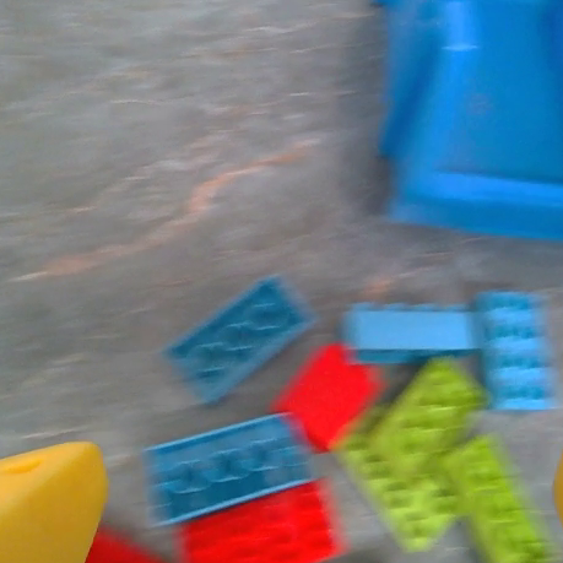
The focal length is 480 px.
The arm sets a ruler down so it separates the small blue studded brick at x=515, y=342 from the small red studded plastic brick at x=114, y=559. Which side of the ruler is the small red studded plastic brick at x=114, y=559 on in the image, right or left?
Left.
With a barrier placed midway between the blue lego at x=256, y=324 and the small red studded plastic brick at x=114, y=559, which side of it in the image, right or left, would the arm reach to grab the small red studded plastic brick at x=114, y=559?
Left.
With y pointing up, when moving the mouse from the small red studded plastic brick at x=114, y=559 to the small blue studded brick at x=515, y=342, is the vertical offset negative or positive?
Positive.
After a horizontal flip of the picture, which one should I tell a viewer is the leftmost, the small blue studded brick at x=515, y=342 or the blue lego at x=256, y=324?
The small blue studded brick.
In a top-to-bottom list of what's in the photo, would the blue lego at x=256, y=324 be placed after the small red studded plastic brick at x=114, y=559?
No.
